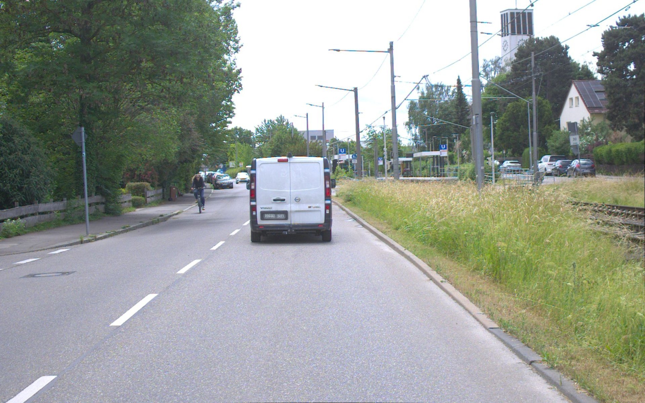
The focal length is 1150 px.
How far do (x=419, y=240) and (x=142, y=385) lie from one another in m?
15.6

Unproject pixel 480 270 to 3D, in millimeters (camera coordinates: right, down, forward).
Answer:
(2254, 1016, 16156)

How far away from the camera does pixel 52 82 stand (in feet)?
140

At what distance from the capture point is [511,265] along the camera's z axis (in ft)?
46.6

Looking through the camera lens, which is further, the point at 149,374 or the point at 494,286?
the point at 494,286

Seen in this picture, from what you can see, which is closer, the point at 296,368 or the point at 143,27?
the point at 296,368

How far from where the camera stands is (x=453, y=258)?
18765 millimetres

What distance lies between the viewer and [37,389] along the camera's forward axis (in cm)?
816

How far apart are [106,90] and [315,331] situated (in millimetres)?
29868

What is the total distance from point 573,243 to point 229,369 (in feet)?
25.0

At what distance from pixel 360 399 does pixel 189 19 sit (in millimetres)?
34662

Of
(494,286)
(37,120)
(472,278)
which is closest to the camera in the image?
(494,286)

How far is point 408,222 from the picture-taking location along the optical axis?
97.2 feet

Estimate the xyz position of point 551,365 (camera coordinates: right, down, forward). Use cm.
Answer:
(179, 130, 892)

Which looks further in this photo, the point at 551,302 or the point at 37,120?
the point at 37,120

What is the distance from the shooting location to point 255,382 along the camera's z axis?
842 cm

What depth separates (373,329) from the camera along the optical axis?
11239 mm

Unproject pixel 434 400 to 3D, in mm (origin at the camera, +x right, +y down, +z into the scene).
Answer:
(766, 1358, 7733)

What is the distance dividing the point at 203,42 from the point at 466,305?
31.3 metres

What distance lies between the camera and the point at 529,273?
13522mm

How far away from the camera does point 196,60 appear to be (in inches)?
1614

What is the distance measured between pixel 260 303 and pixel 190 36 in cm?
2754

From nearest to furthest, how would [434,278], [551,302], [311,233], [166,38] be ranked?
1. [551,302]
2. [434,278]
3. [311,233]
4. [166,38]
